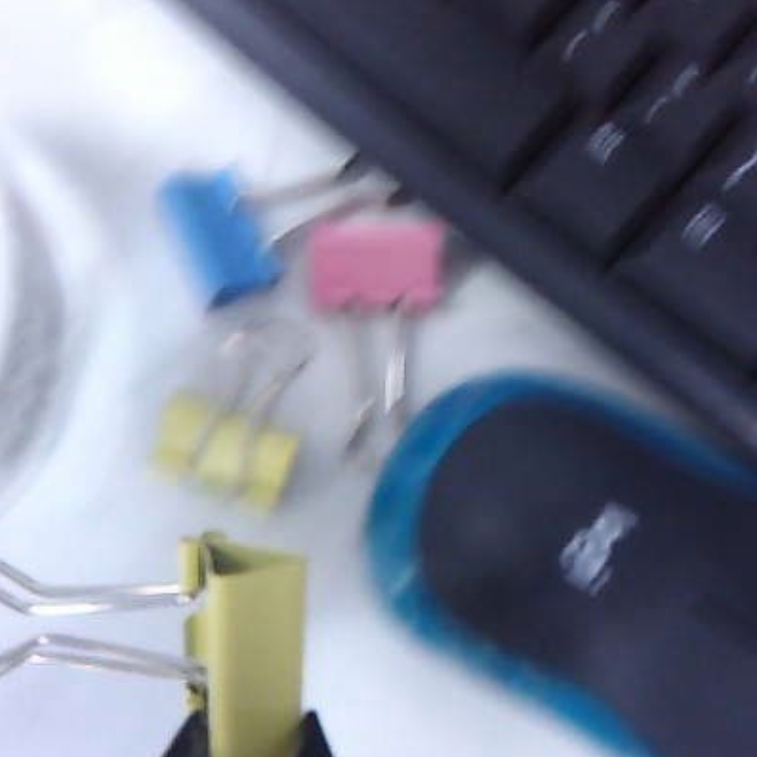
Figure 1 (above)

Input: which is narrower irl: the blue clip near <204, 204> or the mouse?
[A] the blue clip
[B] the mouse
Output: [A]
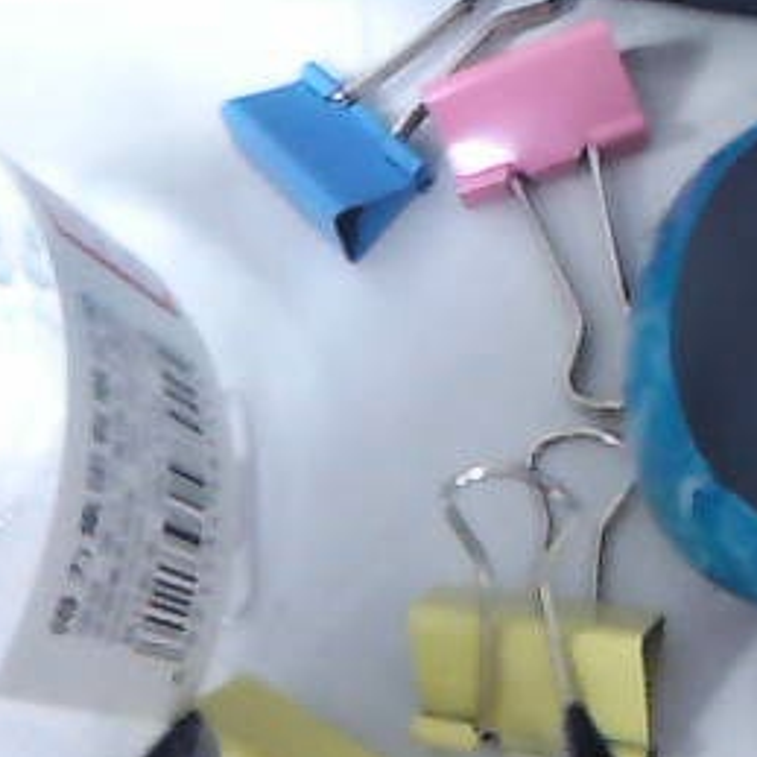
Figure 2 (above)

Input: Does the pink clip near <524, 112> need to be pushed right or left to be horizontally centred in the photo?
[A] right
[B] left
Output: [B]
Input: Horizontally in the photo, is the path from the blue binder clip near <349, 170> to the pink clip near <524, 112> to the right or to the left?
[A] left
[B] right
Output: [B]
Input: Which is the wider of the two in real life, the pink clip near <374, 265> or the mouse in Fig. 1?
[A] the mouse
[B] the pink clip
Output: [A]
